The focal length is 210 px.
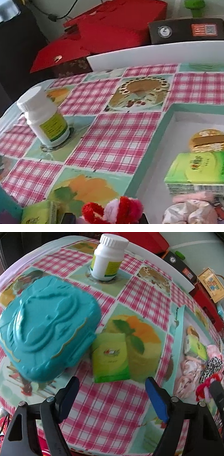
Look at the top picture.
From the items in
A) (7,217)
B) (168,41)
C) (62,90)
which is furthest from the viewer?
(62,90)

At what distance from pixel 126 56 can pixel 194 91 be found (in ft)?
0.833

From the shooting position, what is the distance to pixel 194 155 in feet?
0.651

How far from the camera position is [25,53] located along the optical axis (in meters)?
0.824

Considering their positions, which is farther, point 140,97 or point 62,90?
point 62,90

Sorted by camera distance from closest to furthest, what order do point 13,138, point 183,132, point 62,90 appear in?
point 183,132, point 13,138, point 62,90

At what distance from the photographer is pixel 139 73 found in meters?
0.459

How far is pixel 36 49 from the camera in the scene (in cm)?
86.4

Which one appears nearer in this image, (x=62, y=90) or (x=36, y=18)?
(x=62, y=90)

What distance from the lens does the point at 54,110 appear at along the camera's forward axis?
13.41 inches

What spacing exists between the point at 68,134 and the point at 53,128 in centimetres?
3.9

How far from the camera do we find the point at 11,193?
30.5 centimetres

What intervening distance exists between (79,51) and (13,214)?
55.2cm

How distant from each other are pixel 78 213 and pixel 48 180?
0.299 ft

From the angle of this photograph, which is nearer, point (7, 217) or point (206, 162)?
point (206, 162)

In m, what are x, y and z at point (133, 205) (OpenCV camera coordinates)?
(0.012, 0.050, 0.105)

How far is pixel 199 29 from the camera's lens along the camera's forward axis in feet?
1.435

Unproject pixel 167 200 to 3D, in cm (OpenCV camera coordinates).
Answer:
(5.8, 8.9, 19.7)

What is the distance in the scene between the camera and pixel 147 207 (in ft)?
0.649

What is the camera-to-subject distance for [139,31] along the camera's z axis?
1.656 feet

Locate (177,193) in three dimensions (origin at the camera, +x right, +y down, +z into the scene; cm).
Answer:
(6.5, 7.5, 18.3)

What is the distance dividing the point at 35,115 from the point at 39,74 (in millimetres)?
602

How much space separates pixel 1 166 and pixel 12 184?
0.248 feet
